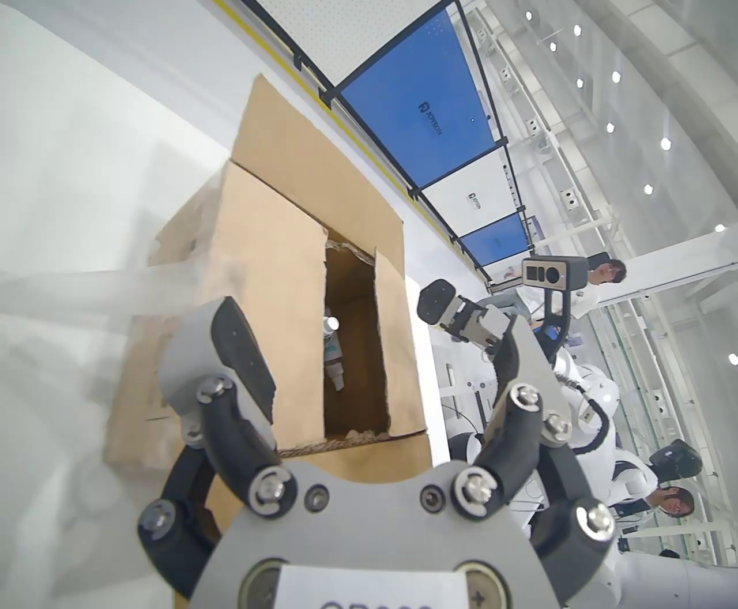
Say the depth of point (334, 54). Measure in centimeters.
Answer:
Estimated at 192.1 cm.
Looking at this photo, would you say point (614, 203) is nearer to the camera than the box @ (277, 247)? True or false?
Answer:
false
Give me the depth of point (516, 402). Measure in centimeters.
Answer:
Around 7.9 cm.
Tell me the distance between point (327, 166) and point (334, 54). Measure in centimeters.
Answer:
That's roughly 230.0 cm.
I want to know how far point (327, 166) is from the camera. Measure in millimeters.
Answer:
342 mm or so.
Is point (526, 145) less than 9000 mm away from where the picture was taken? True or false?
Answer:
true
